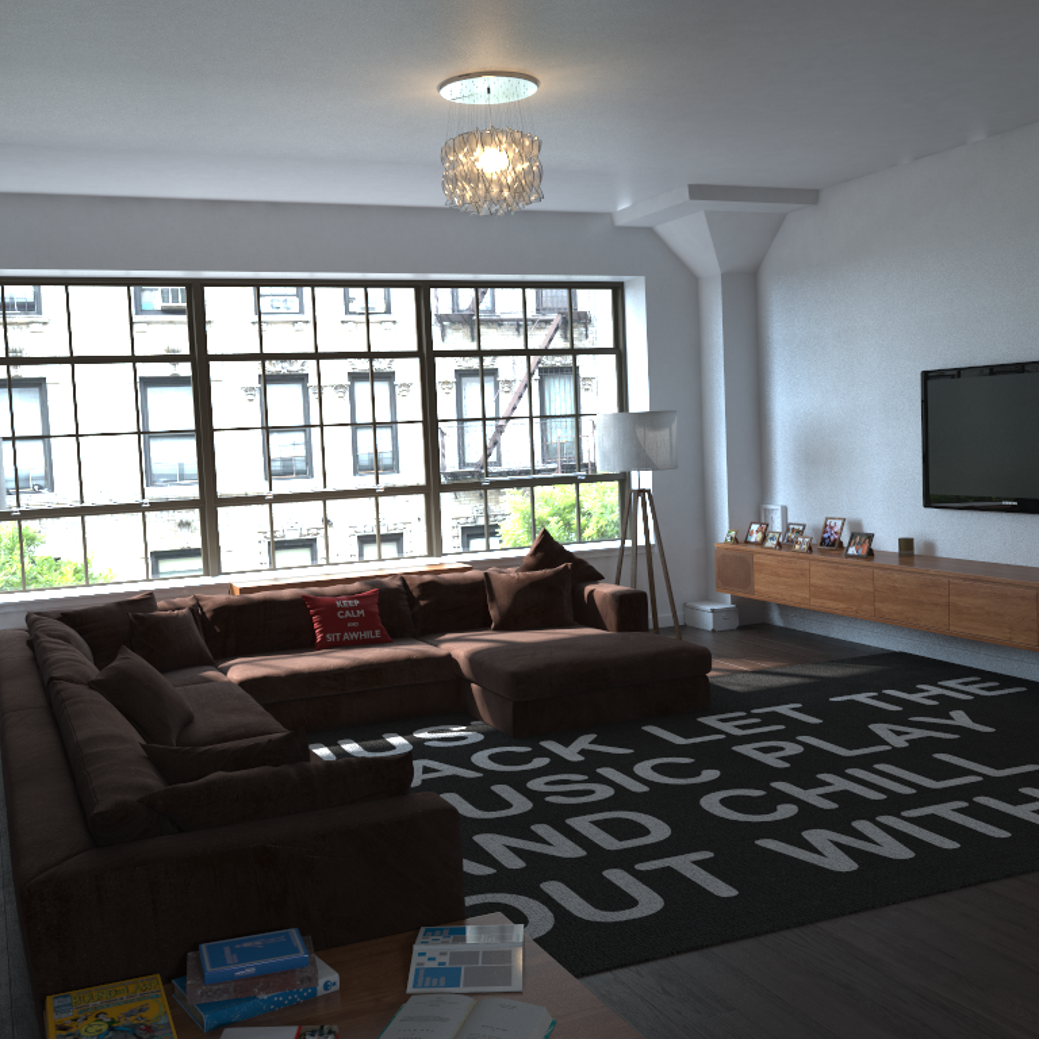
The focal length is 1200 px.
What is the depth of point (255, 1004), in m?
2.66
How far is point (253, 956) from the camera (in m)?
2.66
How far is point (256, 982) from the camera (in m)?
2.66
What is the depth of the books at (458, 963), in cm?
280.5
